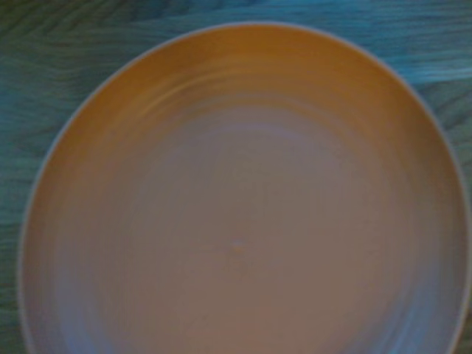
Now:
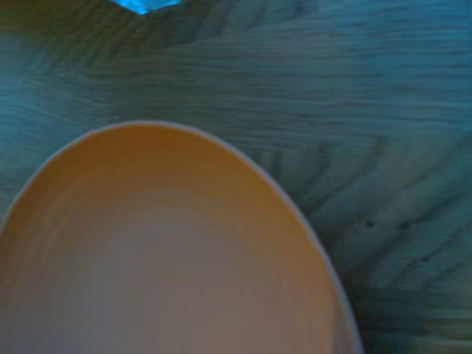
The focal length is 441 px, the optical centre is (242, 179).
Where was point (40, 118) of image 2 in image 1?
out of view
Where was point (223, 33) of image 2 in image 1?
[188, 13]
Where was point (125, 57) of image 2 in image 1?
[89, 29]
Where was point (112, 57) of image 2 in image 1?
[74, 28]
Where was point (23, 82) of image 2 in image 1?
out of view
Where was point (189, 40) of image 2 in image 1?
[156, 17]
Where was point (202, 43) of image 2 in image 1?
[168, 20]
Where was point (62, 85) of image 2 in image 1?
[15, 52]
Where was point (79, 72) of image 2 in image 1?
[35, 40]
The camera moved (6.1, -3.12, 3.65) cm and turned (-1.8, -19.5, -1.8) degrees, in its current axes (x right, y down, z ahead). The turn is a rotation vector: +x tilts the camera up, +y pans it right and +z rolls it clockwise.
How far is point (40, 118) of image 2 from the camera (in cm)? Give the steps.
Match in image 1: out of view, so can't triangulate
Depth by eye ≈ 24.2 cm
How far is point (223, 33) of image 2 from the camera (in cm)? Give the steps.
Match in image 1: (188, 13)
Lens distortion: small
Corrected for the turn = (188, 13) rotated by (1.8, 19.5, 1.8) degrees = (346, -6)
Disparity in x = 346 − 223 = 123 px
Pixels from centre = 346 − 242 = 104 px
Depth = (focal length × move right − pixels from centre × move ahead) / disparity = (441 × 6.1 − 104 × 3.65) / 123 = (2690.1 − 379.6) / 123 = 2310.5 / 123 = 18.8 cm
